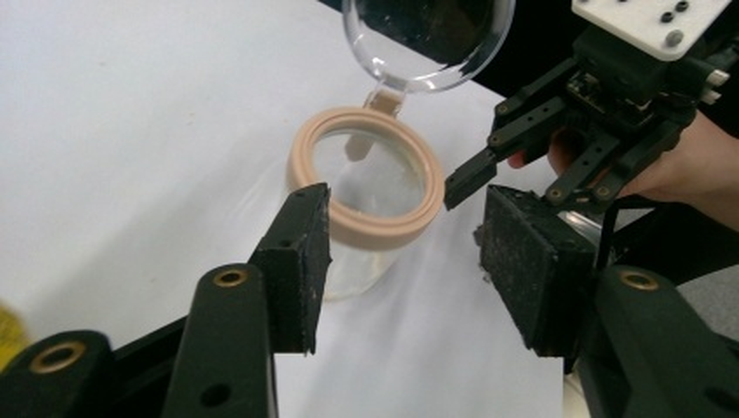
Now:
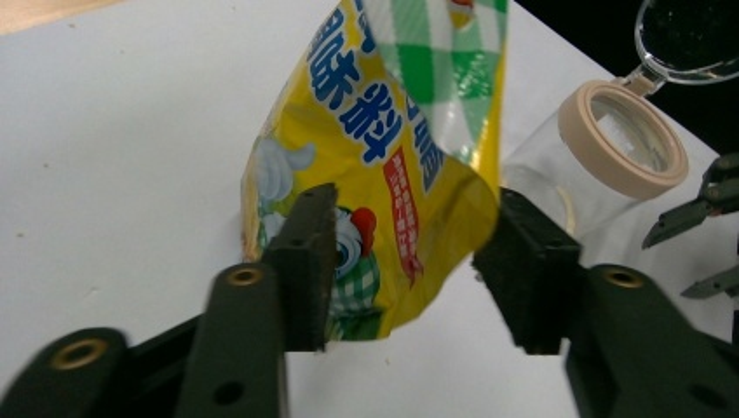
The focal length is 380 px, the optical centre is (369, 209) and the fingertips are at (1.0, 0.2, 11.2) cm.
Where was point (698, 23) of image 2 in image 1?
[419, 23]
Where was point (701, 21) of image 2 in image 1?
[421, 21]
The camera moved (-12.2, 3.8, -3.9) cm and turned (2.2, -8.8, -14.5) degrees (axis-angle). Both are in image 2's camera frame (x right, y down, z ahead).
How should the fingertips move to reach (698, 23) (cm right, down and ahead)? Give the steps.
Same point in image 1: (419, 23)
Lens distortion: small
Without the rotation = (419, 23) rotated by (-2.2, 8.8, 14.5) degrees = (523, 59)
Parallax in x = 523 − 698 = -175 px
Pixels from centre = 523 − 369 = 154 px
Depth = (focal length × move right − pixels from centre × move ahead) / parallax = (380 × (-12.2) − 154 × (-3.9)) / (-175) = (-4636 − (-600.6)) / (-175) = -4035.4 / (-175) = 23.1 cm
Right of the camera ≈ 20.2 cm
Down from the camera ≈ -11.4 cm
Offset = (right, down, depth) − fingertips = (20.2, -11.4, 23.1) − (1.0, 0.2, 11.2) = (19.2, -11.6, 11.9) cm
Would the fingertips close on that exact spot? no
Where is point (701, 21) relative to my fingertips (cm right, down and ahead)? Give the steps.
Same point in image 1: (421, 21)
Lens distortion: small
Without the rotation = (421, 21) rotated by (-2.2, 8.8, 14.5) degrees = (526, 58)
Parallax in x = 526 − 701 = -175 px
Pixels from centre = 526 − 369 = 157 px
Depth = (focal length × move right − pixels from centre × move ahead) / parallax = (380 × (-12.2) − 157 × (-3.9)) / (-175) = (-4636 − (-612.3)) / (-175) = -4023.7 / (-175) = 23.0 cm
Right of the camera ≈ 20.3 cm
Down from the camera ≈ -11.5 cm
Offset = (right, down, depth) − fingertips = (20.3, -11.5, 23.0) − (1.0, 0.2, 11.2) = (19.3, -11.7, 11.8) cm
Would the fingertips close on that exact spot? no
